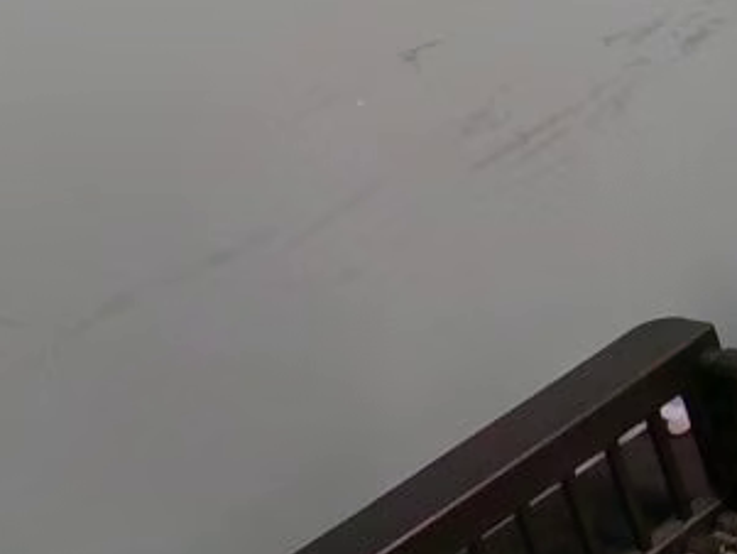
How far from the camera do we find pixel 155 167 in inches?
17.16

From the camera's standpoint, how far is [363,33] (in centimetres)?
46.7

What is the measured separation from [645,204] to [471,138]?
0.13 meters

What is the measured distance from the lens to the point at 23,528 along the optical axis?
1.479 ft

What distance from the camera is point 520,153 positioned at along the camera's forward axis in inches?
20.78

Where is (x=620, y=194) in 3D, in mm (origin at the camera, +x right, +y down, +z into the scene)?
(142, -47, 569)

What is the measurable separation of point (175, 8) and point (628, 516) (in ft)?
0.98

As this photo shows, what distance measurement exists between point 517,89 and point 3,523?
0.34 m

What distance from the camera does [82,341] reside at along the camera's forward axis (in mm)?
441

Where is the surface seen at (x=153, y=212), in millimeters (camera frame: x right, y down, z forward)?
(-100, -30, 441)

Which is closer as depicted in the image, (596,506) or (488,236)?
(596,506)

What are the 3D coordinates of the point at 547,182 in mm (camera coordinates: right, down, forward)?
(96, -51, 540)

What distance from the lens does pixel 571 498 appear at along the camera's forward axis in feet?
1.39

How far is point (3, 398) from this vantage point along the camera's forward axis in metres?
0.43

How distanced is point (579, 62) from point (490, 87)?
0.06 metres

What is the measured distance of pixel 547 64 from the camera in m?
0.52

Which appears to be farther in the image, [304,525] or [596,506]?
[304,525]

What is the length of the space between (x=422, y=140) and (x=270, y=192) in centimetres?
8.5

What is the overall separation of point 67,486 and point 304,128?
0.676ft

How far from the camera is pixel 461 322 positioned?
53.6 centimetres
